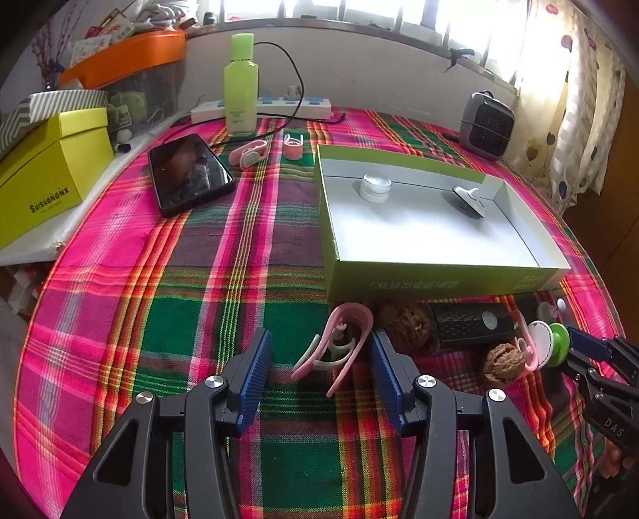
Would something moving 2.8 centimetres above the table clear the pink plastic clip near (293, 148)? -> yes
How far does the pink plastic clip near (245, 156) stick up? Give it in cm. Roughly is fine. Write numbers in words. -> two centimetres
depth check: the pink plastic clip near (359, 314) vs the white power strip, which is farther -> the white power strip
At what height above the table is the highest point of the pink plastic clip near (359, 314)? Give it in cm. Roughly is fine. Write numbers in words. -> two centimetres
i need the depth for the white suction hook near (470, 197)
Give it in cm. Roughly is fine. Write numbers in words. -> twenty-one centimetres
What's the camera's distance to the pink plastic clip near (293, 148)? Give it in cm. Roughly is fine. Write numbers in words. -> twenty-four centimetres
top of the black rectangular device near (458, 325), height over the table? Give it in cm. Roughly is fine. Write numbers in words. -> two centimetres
